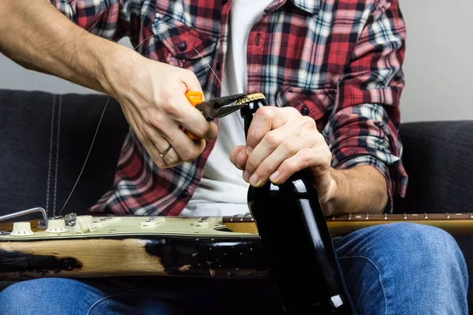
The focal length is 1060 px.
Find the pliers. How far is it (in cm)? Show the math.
Pixel: (218, 105)
Opposite edges: (194, 106), (263, 98)
Apparent size = √((263 − 194)² + (106 − 98)²) = 69 px
Real size ≈ 8.5 cm
Distance = focal length × real size / apparent size = 1060 × 8.5 / 69 = 130.6 cm
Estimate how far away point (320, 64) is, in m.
1.787
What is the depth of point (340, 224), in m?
1.440
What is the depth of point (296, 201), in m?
1.219
